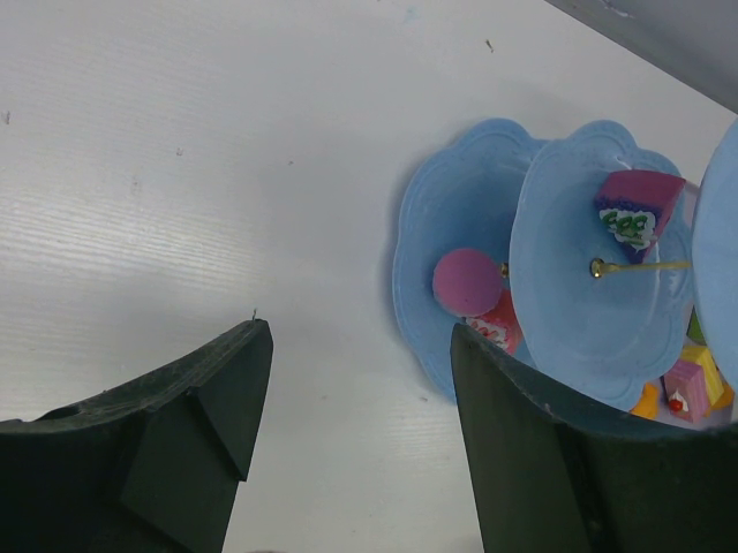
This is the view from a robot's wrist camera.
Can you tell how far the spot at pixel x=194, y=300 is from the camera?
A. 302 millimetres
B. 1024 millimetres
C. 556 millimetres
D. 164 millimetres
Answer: A. 302 millimetres
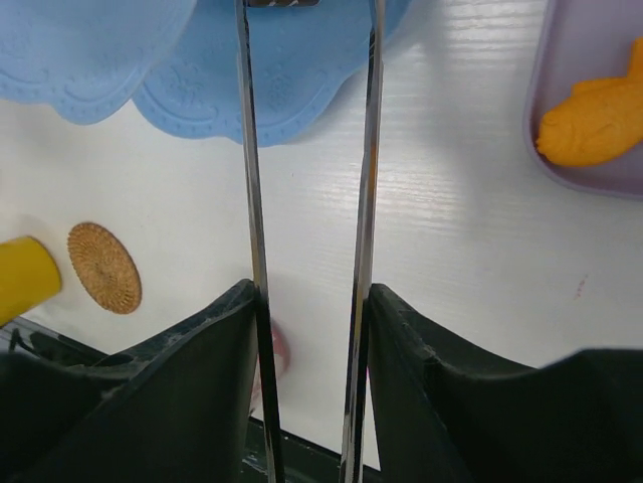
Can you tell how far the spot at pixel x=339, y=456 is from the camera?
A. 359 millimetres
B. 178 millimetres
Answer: A. 359 millimetres
